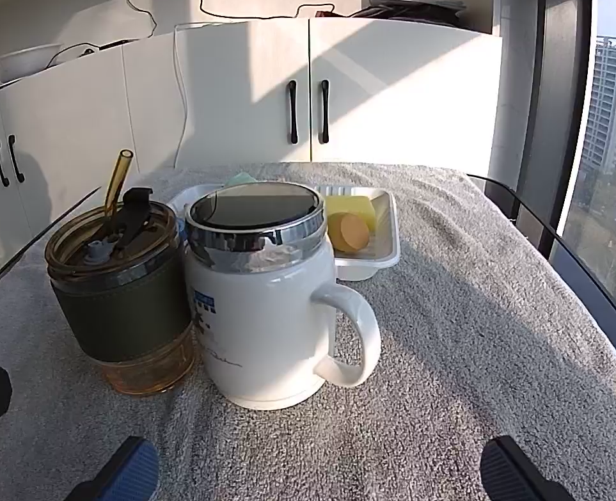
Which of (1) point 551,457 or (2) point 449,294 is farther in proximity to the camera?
(2) point 449,294

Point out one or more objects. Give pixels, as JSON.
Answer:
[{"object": "yellow sponge", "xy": [355, 210]}, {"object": "white tray", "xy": [381, 254]}]

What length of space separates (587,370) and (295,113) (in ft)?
2.21

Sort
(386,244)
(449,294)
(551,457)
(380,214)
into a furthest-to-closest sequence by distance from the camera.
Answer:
(380,214) > (386,244) > (449,294) > (551,457)

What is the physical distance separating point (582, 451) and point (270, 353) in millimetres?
209

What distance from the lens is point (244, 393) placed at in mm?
222

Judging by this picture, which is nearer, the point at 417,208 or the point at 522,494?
the point at 522,494

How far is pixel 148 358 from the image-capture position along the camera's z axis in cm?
22.2

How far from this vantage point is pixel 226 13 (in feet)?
3.28

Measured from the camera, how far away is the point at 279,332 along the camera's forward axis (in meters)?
0.20

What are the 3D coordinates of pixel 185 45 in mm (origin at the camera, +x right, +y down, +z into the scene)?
(-242, -426, 693)

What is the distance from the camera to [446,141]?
768 millimetres

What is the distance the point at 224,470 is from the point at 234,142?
0.70 m

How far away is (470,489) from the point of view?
170mm

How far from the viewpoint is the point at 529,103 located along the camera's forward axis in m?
0.69

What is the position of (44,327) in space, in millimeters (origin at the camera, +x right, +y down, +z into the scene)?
(-253, 60, 309)

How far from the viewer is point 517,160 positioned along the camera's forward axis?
752 mm

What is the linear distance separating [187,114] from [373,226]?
0.53 metres
